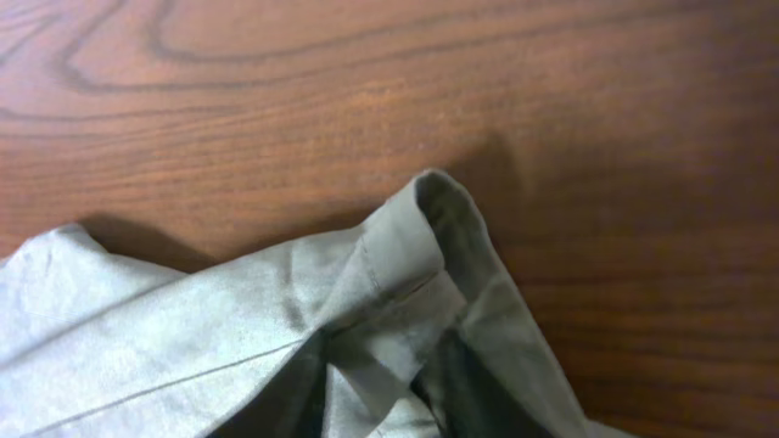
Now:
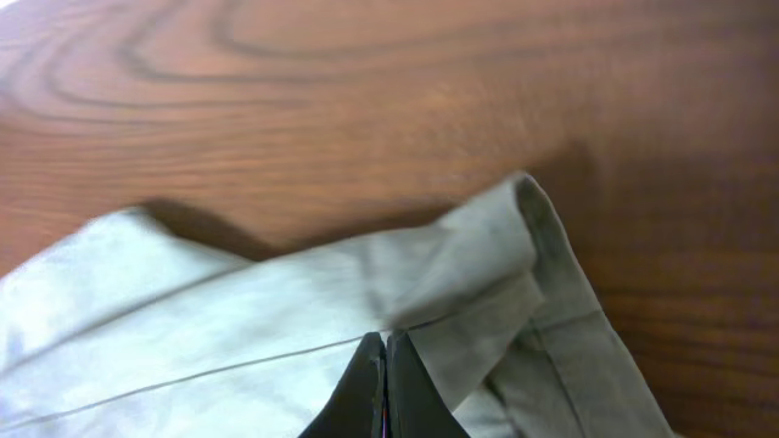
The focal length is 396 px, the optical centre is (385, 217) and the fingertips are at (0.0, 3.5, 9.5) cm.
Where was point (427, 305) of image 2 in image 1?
[341, 310]
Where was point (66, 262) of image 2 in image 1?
[2, 286]
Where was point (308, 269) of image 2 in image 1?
[231, 279]
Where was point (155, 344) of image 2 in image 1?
[85, 369]
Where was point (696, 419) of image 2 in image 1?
[615, 405]
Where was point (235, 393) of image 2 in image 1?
[166, 413]
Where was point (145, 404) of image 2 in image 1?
[78, 432]
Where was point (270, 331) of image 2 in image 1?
[196, 346]
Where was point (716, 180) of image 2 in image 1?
[627, 164]
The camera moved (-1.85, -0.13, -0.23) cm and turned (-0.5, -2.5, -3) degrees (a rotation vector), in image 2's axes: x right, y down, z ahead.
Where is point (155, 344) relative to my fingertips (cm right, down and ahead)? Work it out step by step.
In image 1: (85, 369)
Lens distortion: small
Corrected for the turn = (85, 369) rotated by (0.5, 2.5, 3) degrees = (105, 345)
Shift in x = 105 - 155 = -50 px
Pixels from centre = 105 - 385 = -280 px
Depth = (focal length · move right - pixels from centre · move ahead) / shift = (396 · (-1.85) - (-280) · (-0.23)) / (-50) = (-732.6 - 64.4) / (-50) = -797 / (-50) = 15.9 cm
Right of the camera ≈ -9.4 cm
Down from the camera ≈ 5.2 cm
From the fingertips = (right, down, depth) - fingertips = (-9.4, 5.2, 15.9) - (0.0, 3.5, 9.5) = (-9.4, 1.7, 6.4) cm
Between the fingers? no
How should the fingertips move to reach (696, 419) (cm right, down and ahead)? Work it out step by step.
In image 1: (615, 405)
Lens distortion: small
Corrected for the turn = (615, 405) rotated by (0.5, 2.5, 3) degrees = (627, 418)
Shift in x = 627 - 696 = -69 px
Pixels from centre = 627 - 385 = 242 px
Depth = (focal length · move right - pixels from centre · move ahead) / shift = (396 · (-1.85) - 242 · (-0.23)) / (-69) = (-732.6 - (-55.66)) / (-69) = -676.94 / (-69) = 9.8 cm
Right of the camera = (x - centre x) · depth / focal length = (696 - 385) · 9.8 / 396 = 7.7 cm
Down from the camera = (y - centre y) · depth / focal length = (419 - 217) · 9.8 / 396 = 5.0 cm
From the fingertips = (right, down, depth) - fingertips = (7.7, 5.0, 9.8) - (0.0, 3.5, 9.5) = (7.7, 1.5, 0.3) cm
Between the fingers? no
